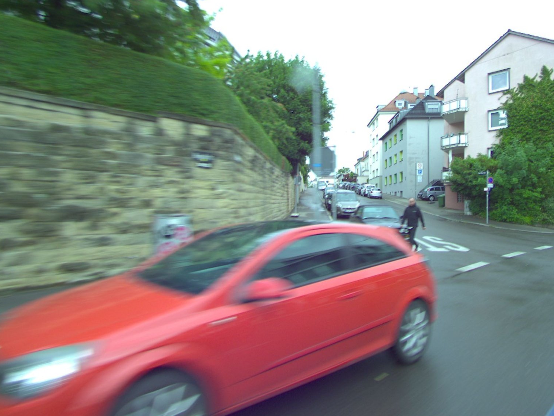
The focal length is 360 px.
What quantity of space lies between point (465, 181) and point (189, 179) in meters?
25.2

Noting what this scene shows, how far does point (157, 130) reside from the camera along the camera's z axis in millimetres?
7058

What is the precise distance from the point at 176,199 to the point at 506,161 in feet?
79.1

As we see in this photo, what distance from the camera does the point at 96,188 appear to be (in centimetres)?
630

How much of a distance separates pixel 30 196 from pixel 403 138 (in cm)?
4856

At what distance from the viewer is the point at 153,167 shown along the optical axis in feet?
22.8

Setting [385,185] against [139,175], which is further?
[385,185]

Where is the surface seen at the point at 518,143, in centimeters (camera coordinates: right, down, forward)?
(1563, -404, 2315)

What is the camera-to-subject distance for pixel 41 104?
5.95 meters

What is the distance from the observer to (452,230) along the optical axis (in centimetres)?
1703

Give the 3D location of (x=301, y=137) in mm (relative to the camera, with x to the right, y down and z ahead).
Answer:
(2399, -6571, 35380)

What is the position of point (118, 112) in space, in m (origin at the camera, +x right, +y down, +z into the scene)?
(-2.85, -1.66, 6.66)

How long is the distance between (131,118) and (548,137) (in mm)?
28398

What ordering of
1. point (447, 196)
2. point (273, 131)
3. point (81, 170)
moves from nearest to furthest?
1. point (81, 170)
2. point (273, 131)
3. point (447, 196)

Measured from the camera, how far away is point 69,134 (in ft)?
20.1

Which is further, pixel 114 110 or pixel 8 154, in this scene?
pixel 114 110

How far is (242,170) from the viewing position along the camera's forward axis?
9.03 metres

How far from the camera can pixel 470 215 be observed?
86.5 ft

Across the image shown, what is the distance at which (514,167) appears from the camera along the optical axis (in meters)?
23.6

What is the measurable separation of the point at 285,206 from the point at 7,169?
1646 cm

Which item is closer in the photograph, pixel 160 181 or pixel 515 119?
pixel 160 181

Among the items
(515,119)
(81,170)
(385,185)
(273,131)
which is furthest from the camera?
(385,185)

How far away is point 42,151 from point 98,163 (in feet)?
2.68
